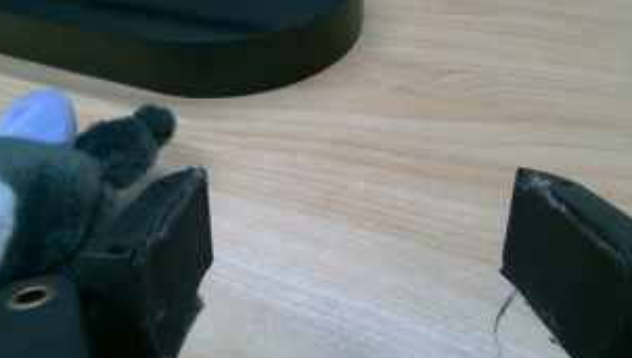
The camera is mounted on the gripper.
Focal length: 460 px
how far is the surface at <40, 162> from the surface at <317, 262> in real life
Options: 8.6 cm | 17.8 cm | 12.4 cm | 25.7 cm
8.6 cm
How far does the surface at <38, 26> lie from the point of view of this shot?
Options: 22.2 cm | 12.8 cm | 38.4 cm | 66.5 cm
22.2 cm
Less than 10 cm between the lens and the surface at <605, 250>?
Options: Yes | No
Yes
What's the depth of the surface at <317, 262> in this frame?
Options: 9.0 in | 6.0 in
6.0 in
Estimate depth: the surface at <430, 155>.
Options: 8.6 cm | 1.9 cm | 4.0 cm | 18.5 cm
18.5 cm
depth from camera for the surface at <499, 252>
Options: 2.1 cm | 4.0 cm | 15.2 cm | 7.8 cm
15.2 cm
